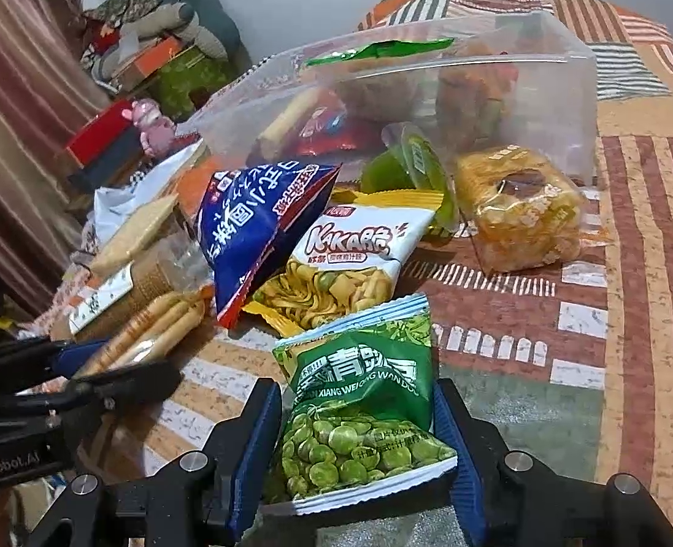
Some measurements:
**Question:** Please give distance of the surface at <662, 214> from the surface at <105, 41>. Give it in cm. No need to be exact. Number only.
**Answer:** 222

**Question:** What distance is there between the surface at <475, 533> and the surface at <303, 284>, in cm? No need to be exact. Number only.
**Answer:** 12

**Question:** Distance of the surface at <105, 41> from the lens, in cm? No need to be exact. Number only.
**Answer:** 142

